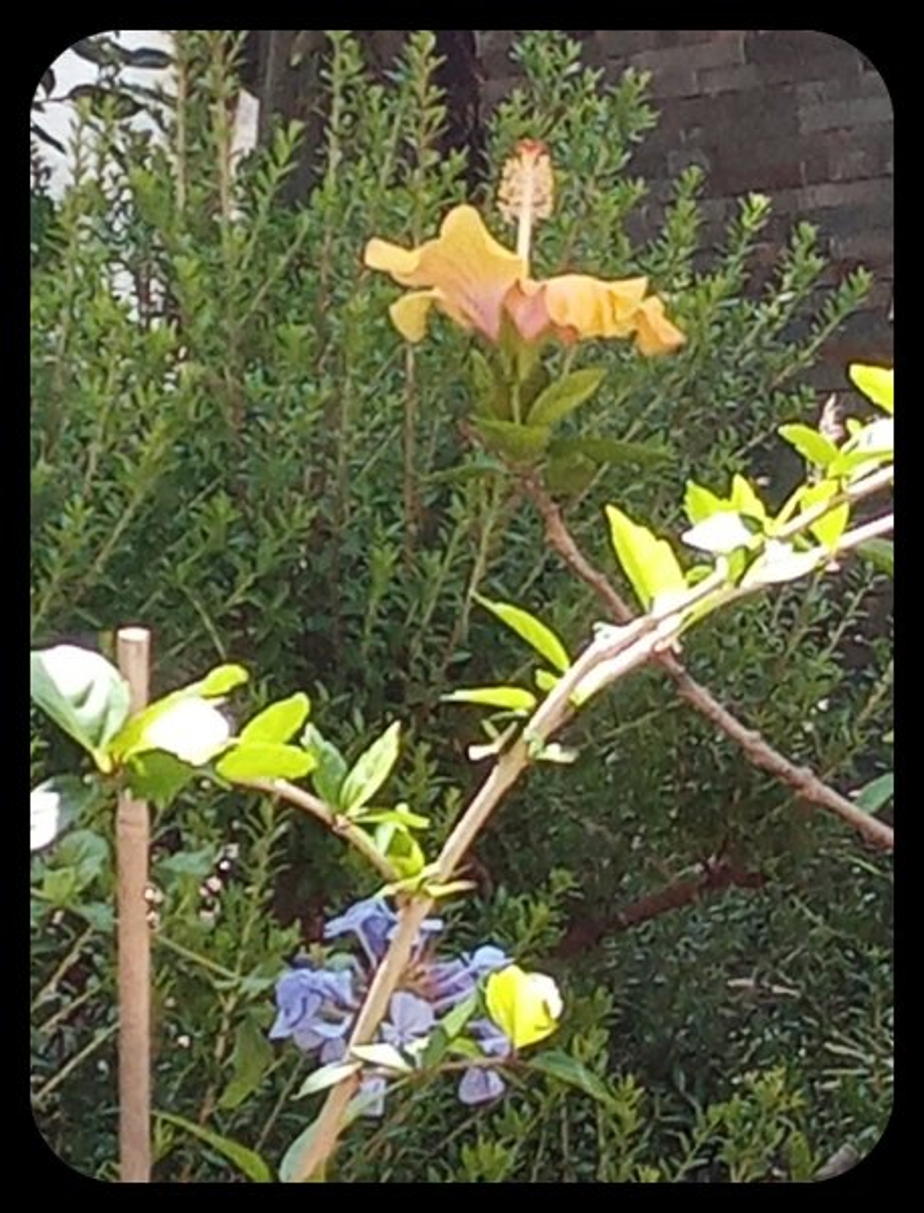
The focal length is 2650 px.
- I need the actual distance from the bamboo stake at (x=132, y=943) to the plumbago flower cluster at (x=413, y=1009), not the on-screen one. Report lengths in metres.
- 0.121 metres.
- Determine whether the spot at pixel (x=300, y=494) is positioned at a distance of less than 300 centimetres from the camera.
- Yes.
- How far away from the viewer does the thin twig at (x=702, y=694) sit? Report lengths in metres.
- 1.052 metres.
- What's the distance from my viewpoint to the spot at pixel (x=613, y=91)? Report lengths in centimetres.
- 146.2 centimetres.
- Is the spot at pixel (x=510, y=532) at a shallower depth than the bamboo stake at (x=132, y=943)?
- No.
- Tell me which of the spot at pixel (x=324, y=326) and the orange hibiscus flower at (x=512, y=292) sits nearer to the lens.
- The orange hibiscus flower at (x=512, y=292).
